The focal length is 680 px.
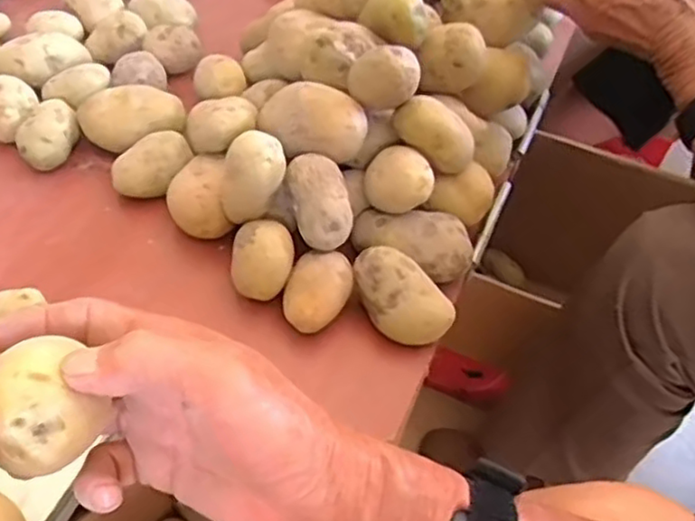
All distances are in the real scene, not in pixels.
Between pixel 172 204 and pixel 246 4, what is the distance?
37.4cm

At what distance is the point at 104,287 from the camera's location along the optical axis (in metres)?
0.542

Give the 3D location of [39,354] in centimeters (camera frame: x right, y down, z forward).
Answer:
(-12.3, 3.7, 25.9)

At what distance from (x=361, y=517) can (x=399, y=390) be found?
22.4 centimetres

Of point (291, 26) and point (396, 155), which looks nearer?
point (396, 155)

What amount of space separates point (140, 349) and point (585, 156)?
0.799 m

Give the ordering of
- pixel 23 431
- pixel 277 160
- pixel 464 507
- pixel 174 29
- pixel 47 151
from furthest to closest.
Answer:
pixel 174 29
pixel 47 151
pixel 277 160
pixel 464 507
pixel 23 431

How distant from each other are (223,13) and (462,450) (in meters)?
0.603

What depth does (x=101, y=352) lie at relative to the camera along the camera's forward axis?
25.5 centimetres

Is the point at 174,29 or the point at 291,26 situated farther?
the point at 174,29

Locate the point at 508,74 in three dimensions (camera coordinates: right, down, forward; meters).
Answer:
(0.132, -0.154, 0.619)

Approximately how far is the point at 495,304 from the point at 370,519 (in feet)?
1.789

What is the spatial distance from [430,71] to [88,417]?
1.409ft

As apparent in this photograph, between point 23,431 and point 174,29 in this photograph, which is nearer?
point 23,431

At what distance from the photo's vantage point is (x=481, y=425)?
2.958 ft

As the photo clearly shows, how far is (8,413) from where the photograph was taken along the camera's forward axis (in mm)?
243

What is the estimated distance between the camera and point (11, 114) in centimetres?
60.4

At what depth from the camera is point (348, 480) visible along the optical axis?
0.882ft

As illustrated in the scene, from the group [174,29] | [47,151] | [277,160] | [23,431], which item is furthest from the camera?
[174,29]

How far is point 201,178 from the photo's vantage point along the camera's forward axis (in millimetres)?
555

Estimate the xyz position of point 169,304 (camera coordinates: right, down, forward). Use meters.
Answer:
(-0.143, 0.035, 0.535)

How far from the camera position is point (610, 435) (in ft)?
2.146

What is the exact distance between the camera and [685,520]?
0.362 meters
